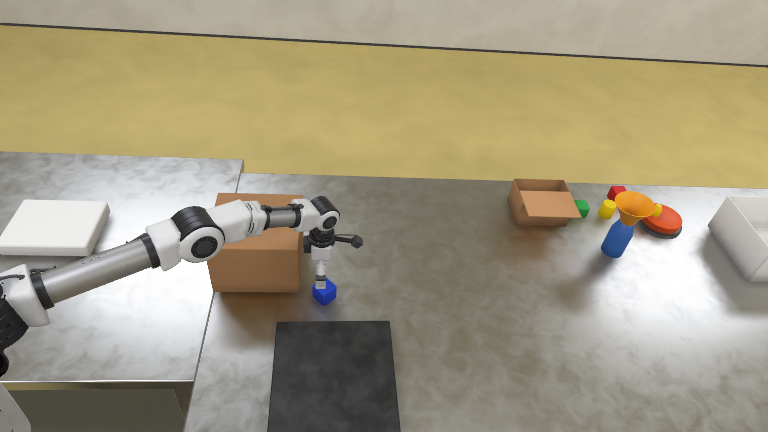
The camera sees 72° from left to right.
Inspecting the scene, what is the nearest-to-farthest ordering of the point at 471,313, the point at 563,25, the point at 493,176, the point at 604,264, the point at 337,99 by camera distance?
1. the point at 471,313
2. the point at 604,264
3. the point at 493,176
4. the point at 337,99
5. the point at 563,25

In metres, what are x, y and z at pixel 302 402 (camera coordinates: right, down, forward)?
(-0.190, 0.434, 1.242)

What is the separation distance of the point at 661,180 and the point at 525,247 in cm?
228.6

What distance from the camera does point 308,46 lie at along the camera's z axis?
4.488m

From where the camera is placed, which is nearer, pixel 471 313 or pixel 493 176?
pixel 471 313

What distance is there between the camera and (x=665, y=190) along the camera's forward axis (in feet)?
6.595

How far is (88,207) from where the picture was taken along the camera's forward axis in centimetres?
164.5

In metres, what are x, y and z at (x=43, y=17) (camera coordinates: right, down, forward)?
(-2.760, -1.609, 4.326)

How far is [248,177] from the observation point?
6.101 ft

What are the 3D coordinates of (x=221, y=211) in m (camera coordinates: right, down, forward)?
(-0.343, -0.009, 1.126)

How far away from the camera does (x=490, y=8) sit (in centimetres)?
448.4

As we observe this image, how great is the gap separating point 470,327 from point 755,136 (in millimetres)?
3739

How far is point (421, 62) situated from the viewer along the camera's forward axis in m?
4.450

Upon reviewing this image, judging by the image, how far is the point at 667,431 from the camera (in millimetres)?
1299

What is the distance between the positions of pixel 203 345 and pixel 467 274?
77.3cm

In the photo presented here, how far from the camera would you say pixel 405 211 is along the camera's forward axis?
1800 millimetres

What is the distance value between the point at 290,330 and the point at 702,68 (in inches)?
194.13

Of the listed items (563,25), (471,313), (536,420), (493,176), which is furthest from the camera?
(563,25)

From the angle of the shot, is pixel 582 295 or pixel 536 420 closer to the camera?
pixel 536 420

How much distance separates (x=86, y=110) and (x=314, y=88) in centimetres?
154.5

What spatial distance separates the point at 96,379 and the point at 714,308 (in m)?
1.720

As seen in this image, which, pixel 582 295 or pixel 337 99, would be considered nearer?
pixel 582 295

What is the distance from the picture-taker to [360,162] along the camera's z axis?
133.26 inches
